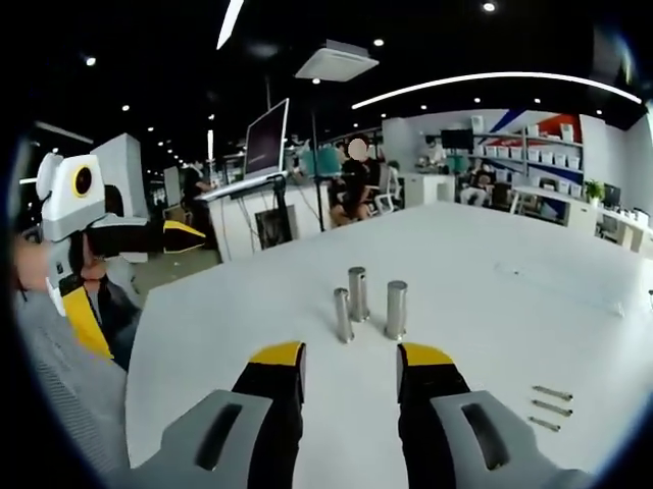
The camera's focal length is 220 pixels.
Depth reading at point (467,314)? about 229 mm
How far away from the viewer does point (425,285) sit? about 305 mm
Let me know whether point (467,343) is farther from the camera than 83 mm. yep
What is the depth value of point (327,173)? about 1731 mm
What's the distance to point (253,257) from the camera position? about 471 mm
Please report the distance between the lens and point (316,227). about 2119 mm
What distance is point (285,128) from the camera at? about 550 mm
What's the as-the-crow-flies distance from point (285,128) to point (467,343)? about 651 mm
